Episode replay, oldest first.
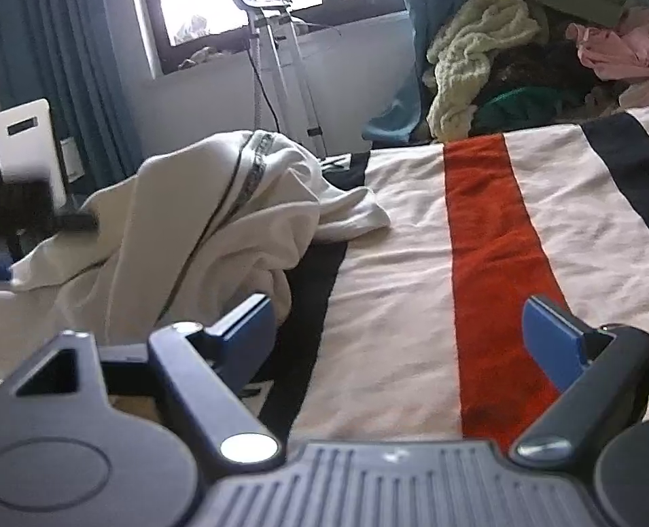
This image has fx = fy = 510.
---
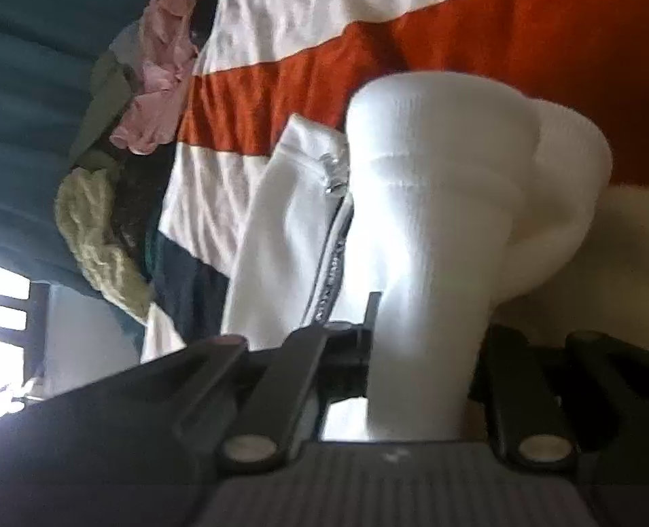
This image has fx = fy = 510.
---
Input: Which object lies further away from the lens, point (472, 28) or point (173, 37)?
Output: point (173, 37)
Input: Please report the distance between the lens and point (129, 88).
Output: 1.28 m
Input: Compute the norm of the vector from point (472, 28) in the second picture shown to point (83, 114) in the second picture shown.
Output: 1.66 m
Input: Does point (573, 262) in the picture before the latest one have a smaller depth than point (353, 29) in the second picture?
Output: nope
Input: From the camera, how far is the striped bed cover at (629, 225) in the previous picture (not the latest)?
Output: 0.45 m
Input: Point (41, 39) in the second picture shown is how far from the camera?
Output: 1.44 m
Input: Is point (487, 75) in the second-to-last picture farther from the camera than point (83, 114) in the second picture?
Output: nope
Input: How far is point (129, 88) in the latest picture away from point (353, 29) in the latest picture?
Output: 1.20 m
